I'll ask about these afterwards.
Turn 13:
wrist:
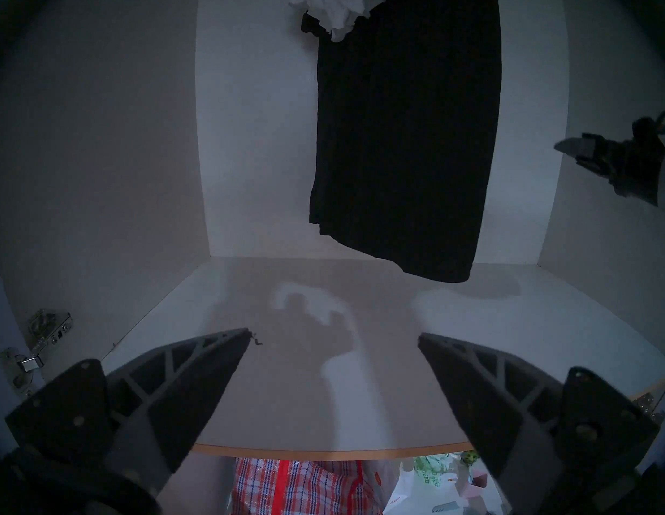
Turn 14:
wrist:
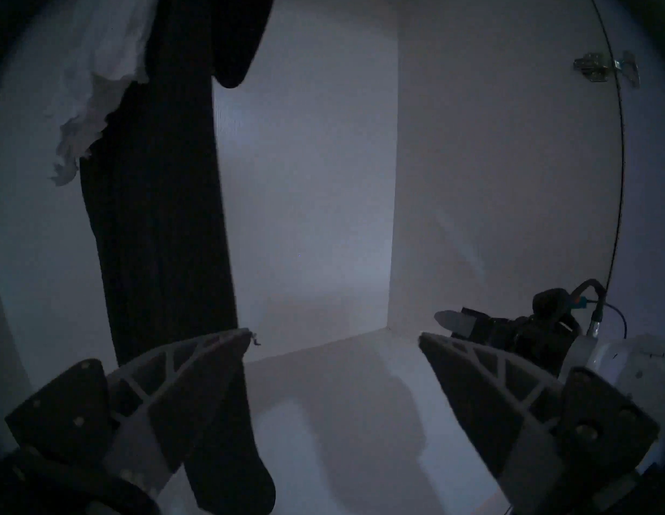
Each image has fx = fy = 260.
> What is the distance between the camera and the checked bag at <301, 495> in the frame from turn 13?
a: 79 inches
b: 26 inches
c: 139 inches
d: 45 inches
b
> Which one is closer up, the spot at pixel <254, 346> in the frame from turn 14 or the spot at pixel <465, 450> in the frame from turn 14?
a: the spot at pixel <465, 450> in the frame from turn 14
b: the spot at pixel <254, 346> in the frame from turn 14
a
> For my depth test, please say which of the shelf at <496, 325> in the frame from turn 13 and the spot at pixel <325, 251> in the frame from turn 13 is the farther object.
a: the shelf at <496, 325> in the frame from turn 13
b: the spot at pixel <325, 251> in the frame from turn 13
b
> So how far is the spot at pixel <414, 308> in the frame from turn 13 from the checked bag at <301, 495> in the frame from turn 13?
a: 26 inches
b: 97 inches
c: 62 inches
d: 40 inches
a
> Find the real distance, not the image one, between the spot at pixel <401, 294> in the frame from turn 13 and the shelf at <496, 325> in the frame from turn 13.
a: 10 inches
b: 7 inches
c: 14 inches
b
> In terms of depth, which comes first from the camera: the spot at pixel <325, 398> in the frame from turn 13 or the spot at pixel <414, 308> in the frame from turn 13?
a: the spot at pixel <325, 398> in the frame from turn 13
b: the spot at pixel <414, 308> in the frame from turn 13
a
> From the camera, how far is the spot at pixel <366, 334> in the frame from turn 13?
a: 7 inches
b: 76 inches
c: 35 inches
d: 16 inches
d
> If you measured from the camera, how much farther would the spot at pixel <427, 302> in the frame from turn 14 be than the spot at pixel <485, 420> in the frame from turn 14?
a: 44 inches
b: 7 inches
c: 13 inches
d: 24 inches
d
